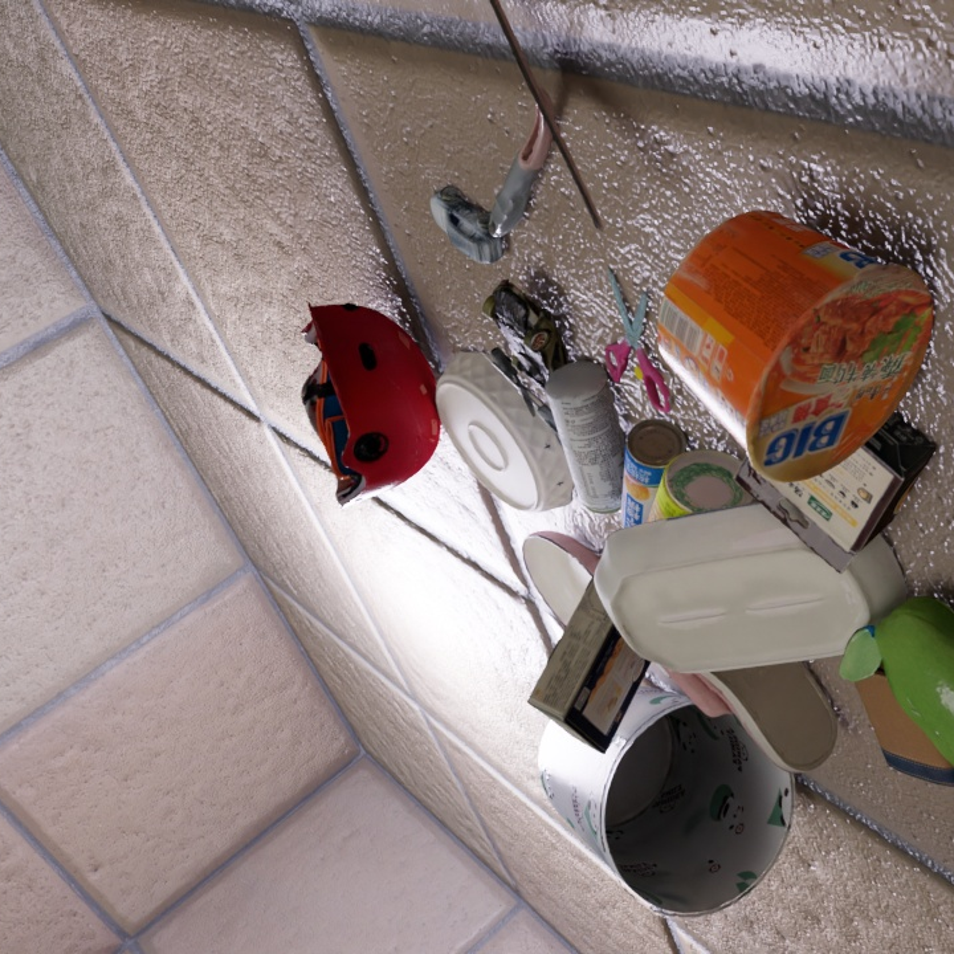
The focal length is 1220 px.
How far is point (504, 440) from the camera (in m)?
1.306
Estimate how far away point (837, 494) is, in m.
0.848
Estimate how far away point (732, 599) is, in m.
0.970
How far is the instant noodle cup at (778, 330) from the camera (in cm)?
75.7
